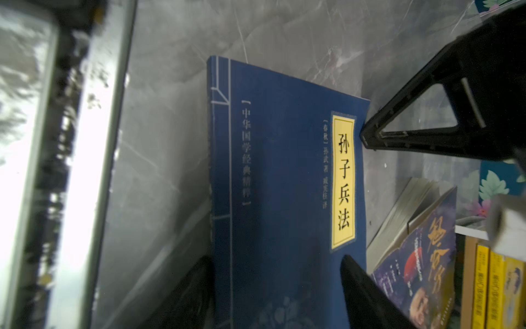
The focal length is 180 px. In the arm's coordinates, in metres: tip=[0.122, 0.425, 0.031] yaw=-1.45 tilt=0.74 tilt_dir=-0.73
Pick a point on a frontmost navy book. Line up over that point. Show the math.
Frontmost navy book: at (287, 165)
Where the gripper would land: (264, 257)
Offset right in the picture ≈ 0.016 m
Offset up in the picture ≈ 0.047 m
Picture right, in the arm's axes = (cos(yaw), sin(yaw)) = (cos(-1.45), sin(-1.45)) = (0.121, -0.993)
Picture up, in the arm's axes = (-sin(yaw), cos(yaw)) = (0.993, 0.121)
Move = offset right · picture right + offset up · picture up = 0.016 · (0.121, -0.993) + 0.047 · (0.993, 0.121) = (0.049, -0.010) m
Goal = tip + move = (0.122, 0.425) + (0.049, -0.010) = (0.171, 0.415) m
Distance to move = √(0.049² + (-0.010)²) = 0.050 m
Lined up before the move (within 0.02 m)? 0.050 ≥ 0.02, so no
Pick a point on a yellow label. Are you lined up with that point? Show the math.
Yellow label: at (344, 229)
Where the gripper would land: (264, 257)
Offset right in the picture ≈ 0.069 m
Offset up in the picture ≈ 0.001 m
Picture right, in the arm's axes = (cos(yaw), sin(yaw)) = (cos(-1.45), sin(-1.45)) = (0.121, -0.993)
Picture up, in the arm's axes = (-sin(yaw), cos(yaw)) = (0.993, 0.121)
Move = offset right · picture right + offset up · picture up = 0.069 · (0.121, -0.993) + 0.001 · (0.993, 0.121) = (0.009, -0.068) m
Goal = tip + move = (0.122, 0.425) + (0.009, -0.068) = (0.131, 0.357) m
Distance to move = √(0.009² + (-0.068)²) = 0.069 m
Lined up (within 0.02 m)? 0.069 ≥ 0.02, so no
